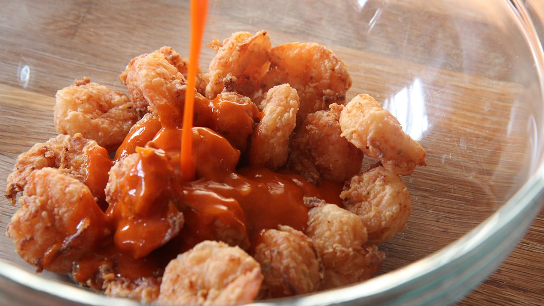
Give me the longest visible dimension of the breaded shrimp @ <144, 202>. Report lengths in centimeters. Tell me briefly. Looks like 4.5 centimetres.
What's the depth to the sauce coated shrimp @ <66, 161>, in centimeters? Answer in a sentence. I'd say 35.1 centimetres.
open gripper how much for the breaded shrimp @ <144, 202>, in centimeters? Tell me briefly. 2.9 centimetres or so.
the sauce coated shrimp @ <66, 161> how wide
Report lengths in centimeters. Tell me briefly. Looks like 3.6 centimetres.
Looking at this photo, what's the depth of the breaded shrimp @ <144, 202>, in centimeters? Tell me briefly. About 30.7 centimetres.
